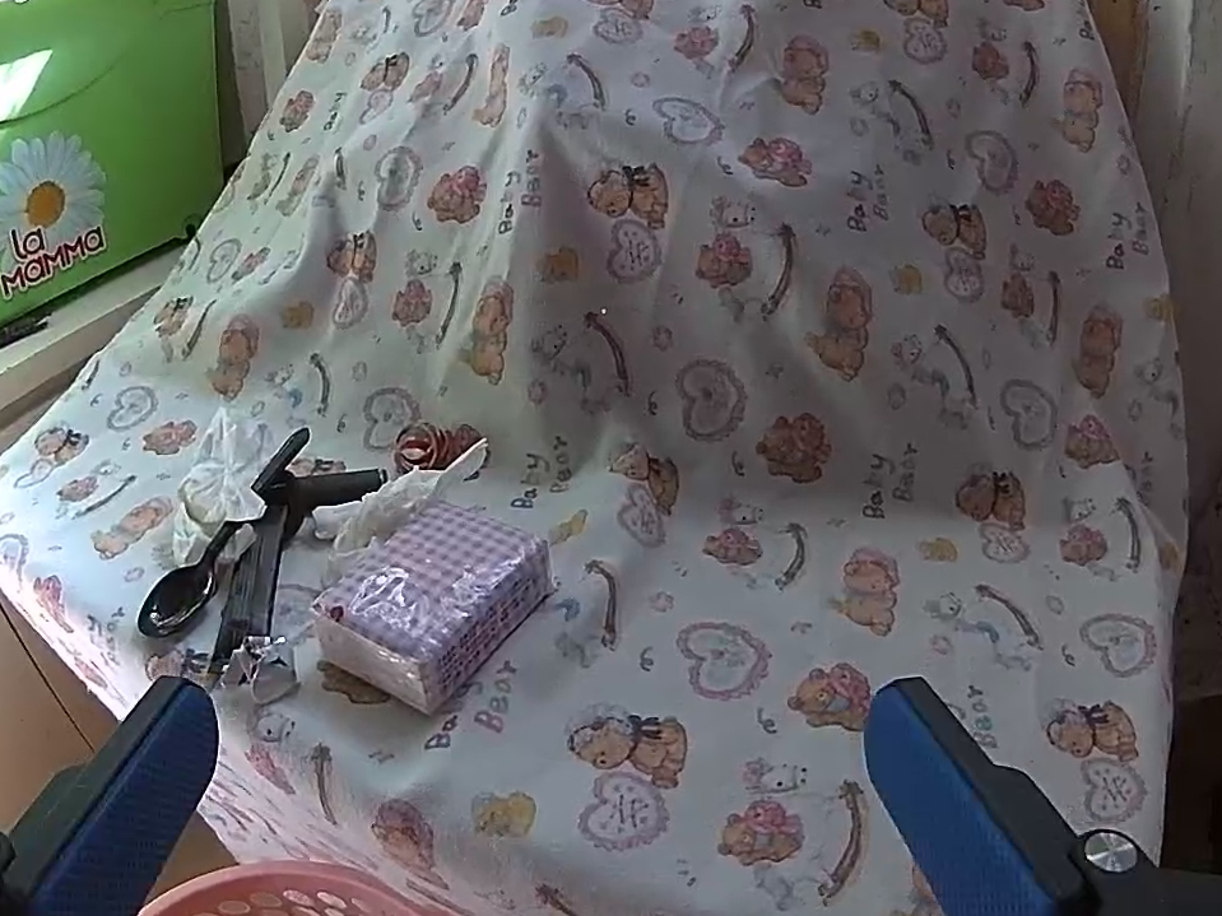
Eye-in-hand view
Would a gripper entering from the left border of the photo reach the reddish round wrapper at (423, 445) sooner than one entering from the right border?
=> Yes.
To find the small foil wrapper at (264, 663) in a copy of this photo rotated 180 degrees, should you look on the left or right?
=> Right.
If the small foil wrapper at (264, 663) were pushed sideways toward the image's nearest edge, would it go left or right?
=> Left.
